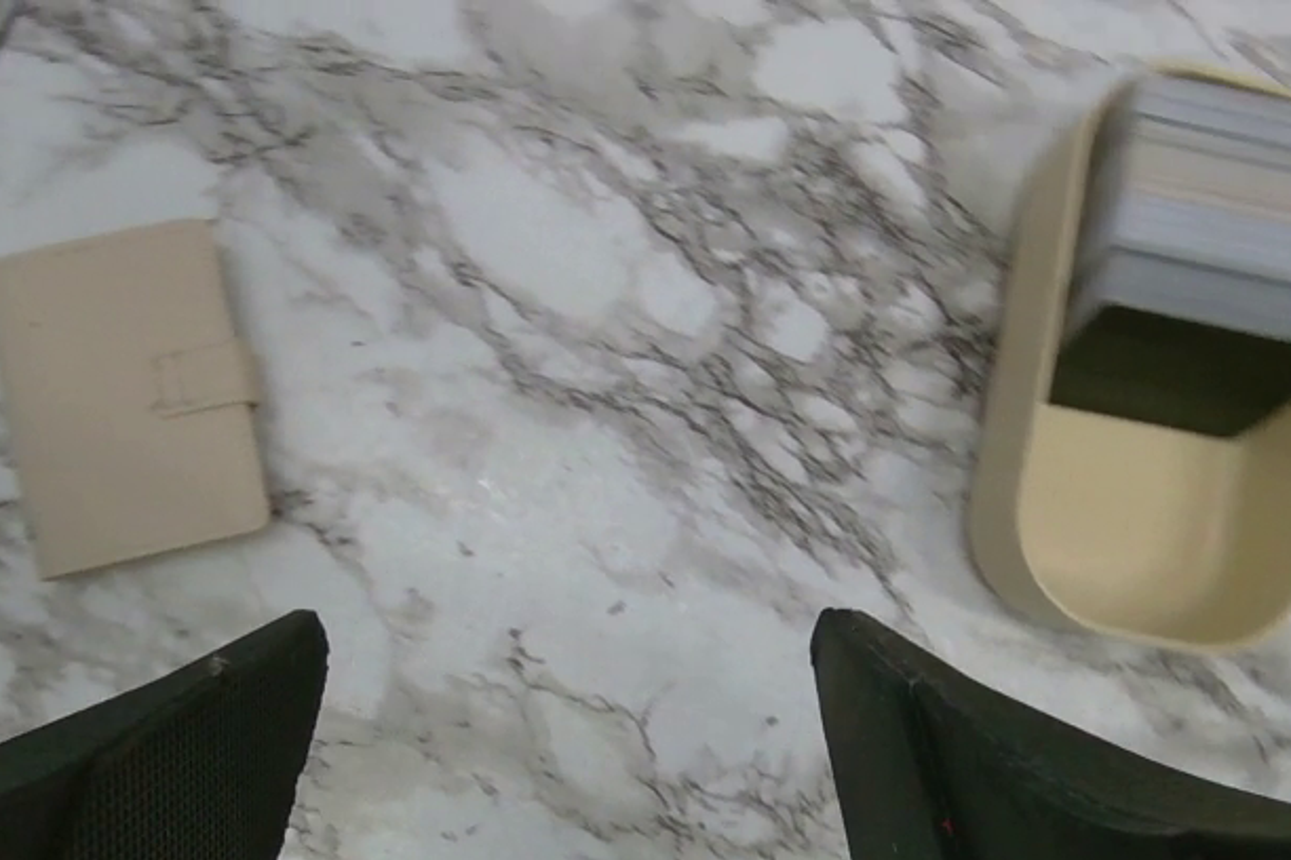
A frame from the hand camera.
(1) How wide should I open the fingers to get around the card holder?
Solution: about 81 millimetres
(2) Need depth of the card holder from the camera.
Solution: about 290 millimetres
